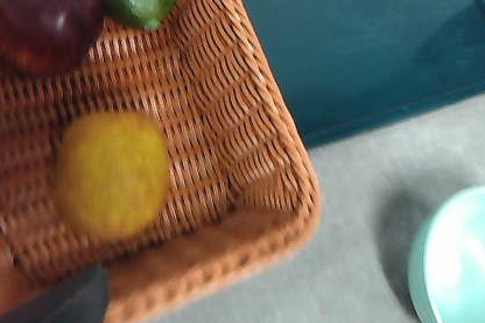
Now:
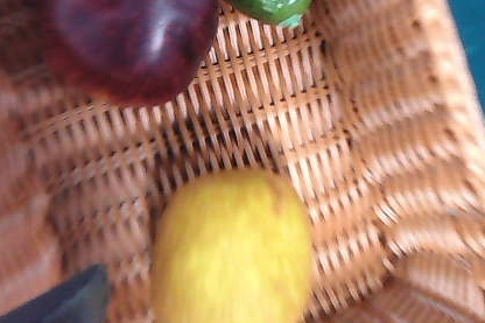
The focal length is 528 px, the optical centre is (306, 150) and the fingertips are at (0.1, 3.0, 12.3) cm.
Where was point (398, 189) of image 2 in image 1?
[234, 142]
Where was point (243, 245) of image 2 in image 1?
[116, 143]
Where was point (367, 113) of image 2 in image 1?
[210, 92]
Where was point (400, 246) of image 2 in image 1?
[239, 184]
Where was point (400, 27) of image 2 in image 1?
[222, 29]
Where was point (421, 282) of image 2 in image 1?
[253, 203]
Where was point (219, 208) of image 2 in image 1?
[100, 121]
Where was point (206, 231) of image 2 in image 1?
[91, 133]
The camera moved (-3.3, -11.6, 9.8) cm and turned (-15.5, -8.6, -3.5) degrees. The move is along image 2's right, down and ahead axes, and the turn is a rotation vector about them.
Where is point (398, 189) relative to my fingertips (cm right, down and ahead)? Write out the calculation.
In image 1: (234, 142)
Lens distortion: small
Without the rotation = (234, 142) rotated by (15.5, 8.6, 3.5) degrees = (318, -7)
Disparity in y = -7 − 189 = -196 px
Pixels from centre = -7 − 150 = -157 px
Depth = (focal length × move down − pixels from centre × move ahead) ÷ disparity = (528 × (-11.6) − (-157) × 9.8) ÷ (-196) = (-6124.8 − (-1538.6)) ÷ (-196) = -4586.2 ÷ (-196) = 23.4 cm
Right of the camera = (x − centre x) × depth ÷ focal length = (398 − 306) × 23.4 ÷ 528 = 4.1 cm
Down from the camera = (y − centre y) × depth ÷ focal length = (189 − 150) × 23.4 ÷ 528 = 1.7 cm
Offset = (right, down, depth) − fingertips = (4.1, 1.7, 23.4) − (0.1, 3.0, 12.3) = (4.0, -1.3, 11.1) cm
Is that point where the fingertips would close? no
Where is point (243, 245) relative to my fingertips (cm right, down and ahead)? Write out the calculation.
In image 1: (116, 143)
Lens distortion: small
Without the rotation = (116, 143) rotated by (15.5, 8.6, 3.5) degrees = (201, -10)
Disparity in y = -10 − 245 = -255 px
Pixels from centre = -10 − 150 = -160 px
Depth = (focal length × move down − pixels from centre × move ahead) ÷ disparity = (528 × (-11.6) − (-160) × 9.8) ÷ (-255) = (-6124.8 − (-1568)) ÷ (-255) = -4556.8 ÷ (-255) = 17.9 cm
Right of the camera = (x − centre x) × depth ÷ focal length = (243 − 306) × 17.9 ÷ 528 = -2.1 cm
Down from the camera = (y − centre y) × depth ÷ focal length = (245 − 150) × 17.9 ÷ 528 = 3.2 cm
Offset = (right, down, depth) − fingertips = (-2.1, 3.2, 17.9) − (0.1, 3.0, 12.3) = (-2.2, 0.2, 5.6) cm
Is that point where the fingertips would close? no
